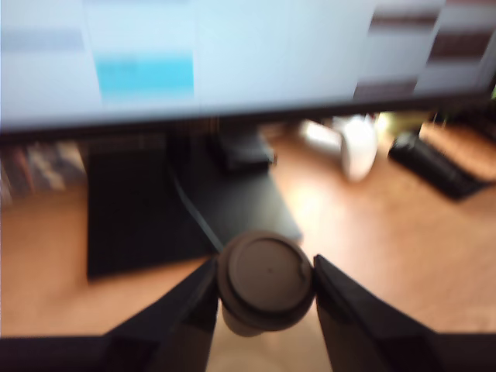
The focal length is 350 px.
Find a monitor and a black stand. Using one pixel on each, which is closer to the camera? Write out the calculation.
Monitor: at (88, 63), depth ≈ 17.0 cm
Black stand: at (142, 228), depth ≈ 27.9 cm
Depths: 17.0 < 27.9
Answer: monitor
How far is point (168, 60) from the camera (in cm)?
18.0
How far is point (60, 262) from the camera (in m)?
0.253
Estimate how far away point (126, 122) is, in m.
0.195
